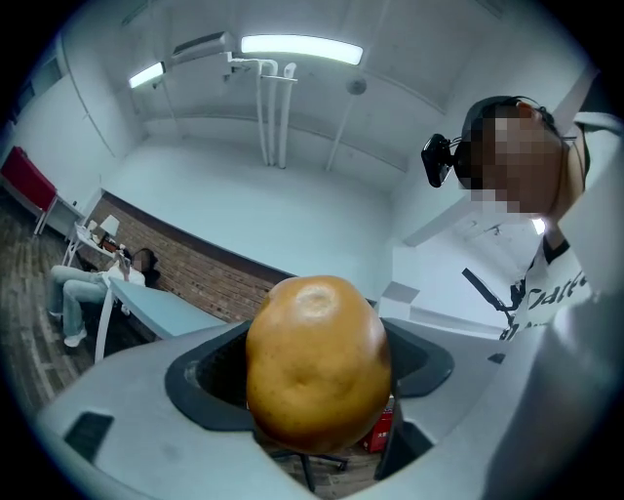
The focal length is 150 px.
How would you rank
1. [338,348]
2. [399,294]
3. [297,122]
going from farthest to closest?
1. [297,122]
2. [399,294]
3. [338,348]

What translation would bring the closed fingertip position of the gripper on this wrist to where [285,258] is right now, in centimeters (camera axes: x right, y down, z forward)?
(-30.8, 3.5, 135.4)

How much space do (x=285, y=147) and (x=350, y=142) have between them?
34.07 inches

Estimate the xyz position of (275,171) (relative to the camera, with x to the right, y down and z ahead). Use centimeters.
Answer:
(-55.4, -109.7, 188.8)

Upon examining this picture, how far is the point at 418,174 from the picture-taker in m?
1.472

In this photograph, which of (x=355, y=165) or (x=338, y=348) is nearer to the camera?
(x=338, y=348)

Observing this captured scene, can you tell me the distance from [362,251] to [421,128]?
5.838 feet

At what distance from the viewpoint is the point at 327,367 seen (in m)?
0.056

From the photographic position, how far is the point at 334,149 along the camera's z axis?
5.619 ft

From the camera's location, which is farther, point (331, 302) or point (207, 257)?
point (207, 257)

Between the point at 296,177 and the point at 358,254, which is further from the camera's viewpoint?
the point at 296,177

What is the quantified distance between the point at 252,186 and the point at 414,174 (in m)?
2.099

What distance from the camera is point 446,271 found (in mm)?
1739

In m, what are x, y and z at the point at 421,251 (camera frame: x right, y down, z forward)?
(1.468, 0.026, 1.773)

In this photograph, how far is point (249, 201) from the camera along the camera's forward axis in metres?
1.634

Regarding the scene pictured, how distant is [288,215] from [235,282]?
937mm

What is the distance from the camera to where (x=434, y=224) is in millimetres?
1194

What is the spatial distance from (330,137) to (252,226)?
1.510 metres

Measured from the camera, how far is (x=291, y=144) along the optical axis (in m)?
1.876

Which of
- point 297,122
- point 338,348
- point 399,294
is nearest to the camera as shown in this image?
point 338,348

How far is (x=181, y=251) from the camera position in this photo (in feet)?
4.515

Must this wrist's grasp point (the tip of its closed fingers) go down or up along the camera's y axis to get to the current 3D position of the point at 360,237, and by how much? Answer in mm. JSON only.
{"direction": "up", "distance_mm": 195}

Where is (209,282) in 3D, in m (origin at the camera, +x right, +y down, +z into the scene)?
(-1.111, 0.349, 1.335)

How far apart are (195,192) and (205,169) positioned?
1.519 ft

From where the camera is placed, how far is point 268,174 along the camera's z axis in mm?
1845

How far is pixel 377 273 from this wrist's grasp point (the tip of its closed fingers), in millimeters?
1652

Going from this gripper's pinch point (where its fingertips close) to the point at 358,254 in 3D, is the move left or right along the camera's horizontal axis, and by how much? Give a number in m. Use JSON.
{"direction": "right", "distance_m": 0.485}
